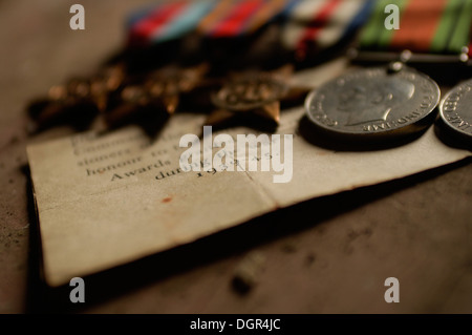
| distance from camera to the star-shaped medal at 153,93 | 20.0 centimetres |
| straight-line distance the bronze star medal at 254,99 to the war medal at 374,103 | 3.8 centimetres |
| farthest of pixel 51,44 and pixel 456,46 | pixel 51,44 |
| nearer to lens (the war medal at 374,103 / pixel 180,110) | the war medal at 374,103 |
